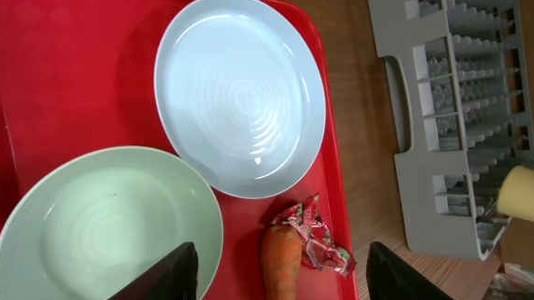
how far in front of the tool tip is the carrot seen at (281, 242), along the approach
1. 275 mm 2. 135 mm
2. 135 mm
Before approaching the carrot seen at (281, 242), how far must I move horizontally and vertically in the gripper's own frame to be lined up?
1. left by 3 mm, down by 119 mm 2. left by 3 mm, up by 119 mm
1. left by 3 mm, down by 119 mm
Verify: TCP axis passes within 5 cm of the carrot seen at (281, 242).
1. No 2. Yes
1. No
